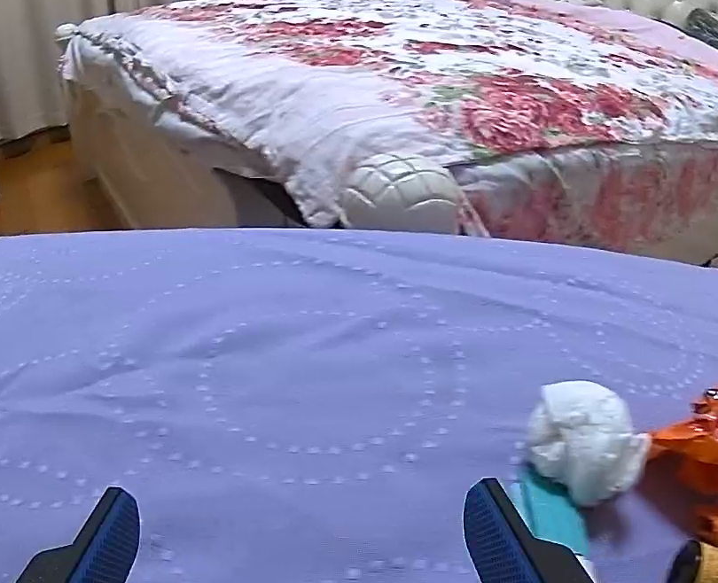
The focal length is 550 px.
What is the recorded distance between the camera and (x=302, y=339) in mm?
247

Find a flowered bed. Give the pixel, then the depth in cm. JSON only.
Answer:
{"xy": [426, 88], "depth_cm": 55.7}

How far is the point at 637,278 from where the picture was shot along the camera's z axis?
311mm

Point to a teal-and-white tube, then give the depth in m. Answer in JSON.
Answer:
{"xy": [554, 522], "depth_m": 0.167}

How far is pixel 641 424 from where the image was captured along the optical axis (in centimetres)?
21.4

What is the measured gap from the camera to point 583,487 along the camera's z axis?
0.169 metres

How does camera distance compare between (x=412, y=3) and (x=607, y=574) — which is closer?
(x=607, y=574)

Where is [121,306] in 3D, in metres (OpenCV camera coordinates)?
(-0.121, 0.006, 0.261)

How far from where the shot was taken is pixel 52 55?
206.6cm

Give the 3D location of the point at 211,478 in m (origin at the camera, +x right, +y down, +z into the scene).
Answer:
(-0.053, 0.067, 0.182)

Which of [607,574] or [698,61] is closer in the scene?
[607,574]

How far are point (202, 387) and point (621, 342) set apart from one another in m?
0.207

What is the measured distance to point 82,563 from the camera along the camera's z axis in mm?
76

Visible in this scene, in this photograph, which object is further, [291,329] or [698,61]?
[698,61]

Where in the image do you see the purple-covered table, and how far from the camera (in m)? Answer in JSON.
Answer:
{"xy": [203, 381], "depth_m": 0.222}

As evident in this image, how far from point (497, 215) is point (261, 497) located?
40.9cm

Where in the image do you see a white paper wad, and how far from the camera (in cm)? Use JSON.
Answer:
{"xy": [585, 439], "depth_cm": 17.1}

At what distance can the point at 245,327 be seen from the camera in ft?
0.822

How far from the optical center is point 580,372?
0.784 feet

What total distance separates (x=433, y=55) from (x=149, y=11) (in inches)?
40.56

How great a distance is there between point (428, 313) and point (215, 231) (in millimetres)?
143
